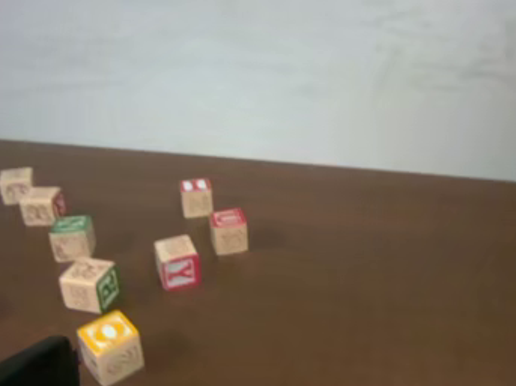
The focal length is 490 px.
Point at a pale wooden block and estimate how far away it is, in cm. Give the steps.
Location: (110, 346)
Endpoints: (97, 319), (125, 376)
Size in pixels = √((125 − 97)² + (376 − 319)²) = 64 px
Actual size ≈ 4.2 cm
Distance = focal length × actual size / size in pixels = 490 × 4.2 / 64 = 32.2 cm
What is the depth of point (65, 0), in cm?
59.7
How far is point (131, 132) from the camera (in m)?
0.666
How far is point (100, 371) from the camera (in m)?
0.308
